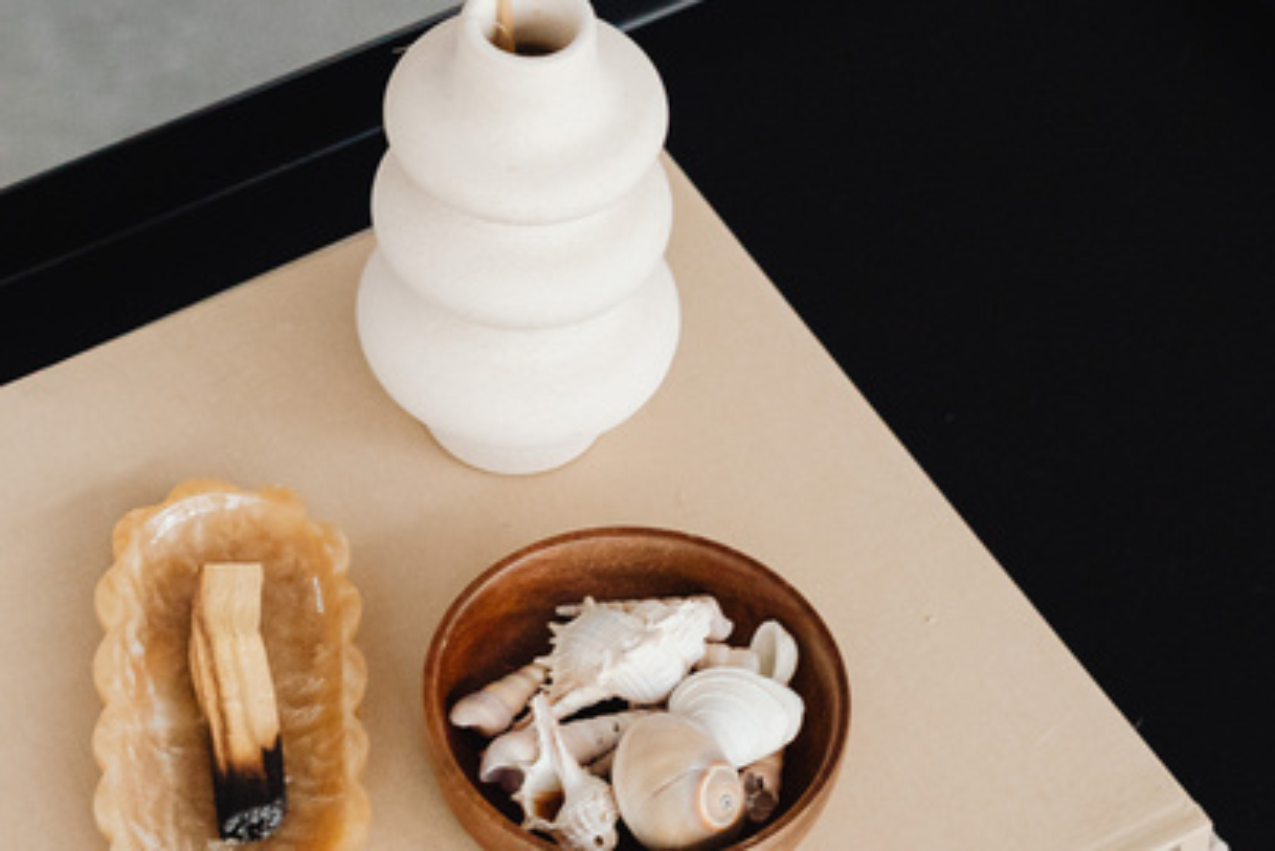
Can you tell how far the palo santo stick seen at [240, 701] is from the camera? Measure in centimetres.
Answer: 153 cm
Work out how far the wooden bowl seen at [526, 632] is from the camera's viewpoint. Measure in centimetres.
Answer: 156 cm
